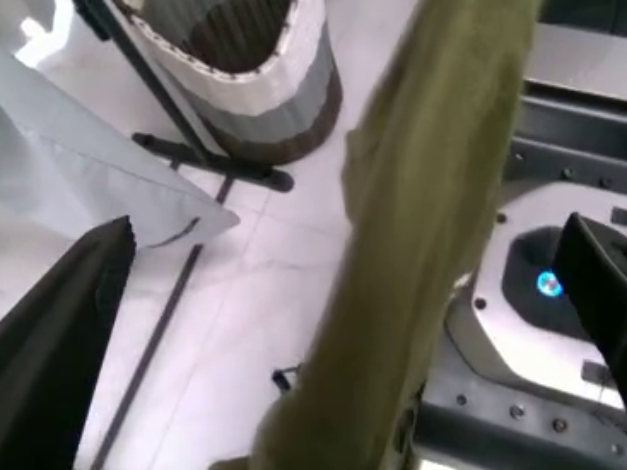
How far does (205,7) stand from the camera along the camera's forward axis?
1.23 metres

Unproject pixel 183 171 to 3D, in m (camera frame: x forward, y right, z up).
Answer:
(1.286, -0.301, 0.146)

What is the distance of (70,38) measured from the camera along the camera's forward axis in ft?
4.84

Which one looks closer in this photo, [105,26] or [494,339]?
[494,339]

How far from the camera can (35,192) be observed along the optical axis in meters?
0.67

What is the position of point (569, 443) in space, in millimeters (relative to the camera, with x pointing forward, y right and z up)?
(338, 157, -128)

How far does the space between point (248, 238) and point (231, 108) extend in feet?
1.15

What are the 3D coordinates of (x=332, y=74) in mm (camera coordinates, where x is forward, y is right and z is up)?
(1112, 37, 319)

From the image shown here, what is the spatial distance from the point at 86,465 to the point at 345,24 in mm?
1126

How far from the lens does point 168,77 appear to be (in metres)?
1.00

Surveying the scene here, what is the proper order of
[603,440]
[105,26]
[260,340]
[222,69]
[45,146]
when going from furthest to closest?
[222,69], [260,340], [105,26], [45,146], [603,440]

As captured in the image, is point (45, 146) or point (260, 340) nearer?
point (45, 146)

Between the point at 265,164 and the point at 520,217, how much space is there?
889 mm

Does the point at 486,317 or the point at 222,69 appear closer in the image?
the point at 486,317

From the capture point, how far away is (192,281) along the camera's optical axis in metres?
1.18

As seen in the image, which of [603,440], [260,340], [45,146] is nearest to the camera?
[603,440]

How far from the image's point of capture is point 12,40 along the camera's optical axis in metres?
1.40

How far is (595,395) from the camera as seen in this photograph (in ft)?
1.10

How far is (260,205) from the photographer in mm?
1215

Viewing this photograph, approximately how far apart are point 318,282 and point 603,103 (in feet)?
2.64

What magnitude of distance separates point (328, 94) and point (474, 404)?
88.1 cm

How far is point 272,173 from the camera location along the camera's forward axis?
1215 millimetres

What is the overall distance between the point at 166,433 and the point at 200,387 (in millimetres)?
109
